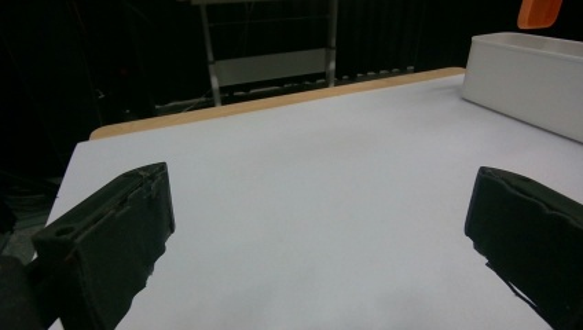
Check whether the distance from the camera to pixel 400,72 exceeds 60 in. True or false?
true

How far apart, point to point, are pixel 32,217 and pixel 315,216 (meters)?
1.411

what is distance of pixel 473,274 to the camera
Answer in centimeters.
21.3

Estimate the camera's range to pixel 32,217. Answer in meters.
1.185

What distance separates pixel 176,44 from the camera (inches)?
76.5

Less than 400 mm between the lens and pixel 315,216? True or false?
true

